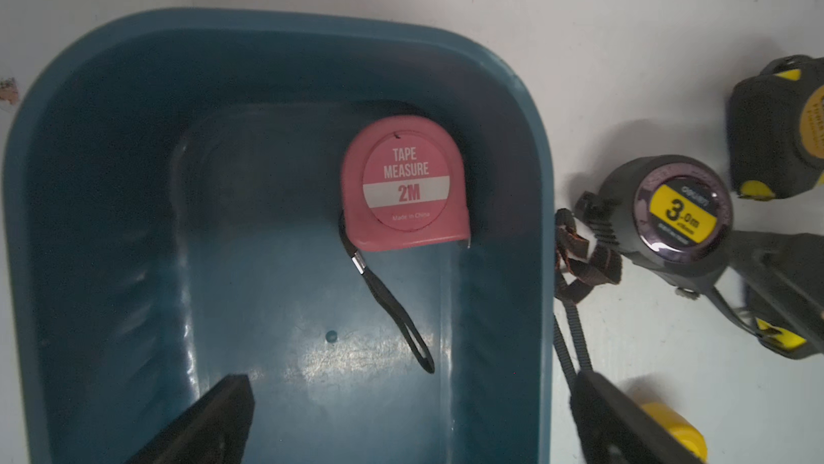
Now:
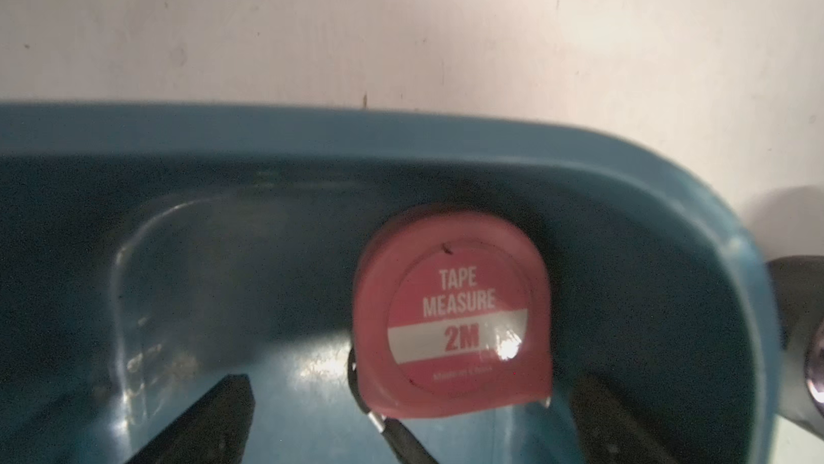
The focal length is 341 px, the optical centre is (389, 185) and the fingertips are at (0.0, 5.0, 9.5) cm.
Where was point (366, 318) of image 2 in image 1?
[348, 179]
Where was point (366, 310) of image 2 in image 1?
[348, 173]
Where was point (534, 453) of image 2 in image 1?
[467, 293]
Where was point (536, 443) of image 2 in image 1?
[467, 287]
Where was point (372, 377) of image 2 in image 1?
[354, 221]
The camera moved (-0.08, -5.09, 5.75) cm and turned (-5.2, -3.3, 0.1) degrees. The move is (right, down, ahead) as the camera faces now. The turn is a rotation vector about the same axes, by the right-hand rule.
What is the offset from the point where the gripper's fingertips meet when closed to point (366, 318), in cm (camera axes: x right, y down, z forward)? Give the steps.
Same point in image 1: (348, 179)
Lens distortion: small
Without the rotation = (348, 179) rotated by (5.2, 3.3, -0.1) degrees = (368, 148)
Disparity in y = 148 - 318 = -170 px
Pixels from centre = 148 - 185 = -37 px
Depth = (focal length × move down - pixels from centre × move ahead) / disparity = (341 × (-5.09) - (-37) × 5.75) / (-170) = (-1735.69 - (-212.75)) / (-170) = -1522.94 / (-170) = 9.0 cm
Right of the camera ≈ -0.6 cm
Down from the camera ≈ 3.3 cm
From the fingertips = (right, down, depth) - fingertips = (-0.6, 3.3, 9.0) - (0.0, 5.0, 9.5) = (-0.6, -1.7, -0.5) cm
If I closed now, would that point be between the fingertips? no
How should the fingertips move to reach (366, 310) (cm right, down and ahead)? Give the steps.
Same point in image 1: (348, 173)
Lens distortion: small
Without the rotation = (348, 173) rotated by (5.2, 3.3, -0.1) degrees = (368, 142)
Disparity in y = 142 - 310 = -168 px
Pixels from centre = 142 - 185 = -43 px
Depth = (focal length × move down - pixels from centre × move ahead) / disparity = (341 × (-5.09) - (-43) × 5.75) / (-168) = (-1735.69 - (-247.25)) / (-168) = -1488.44 / (-168) = 8.9 cm
Right of the camera ≈ -0.6 cm
Down from the camera ≈ 3.0 cm
From the fingertips = (right, down, depth) - fingertips = (-0.6, 3.0, 8.9) - (0.0, 5.0, 9.5) = (-0.6, -2.0, -0.6) cm
If I closed now, would that point be between the fingertips? no
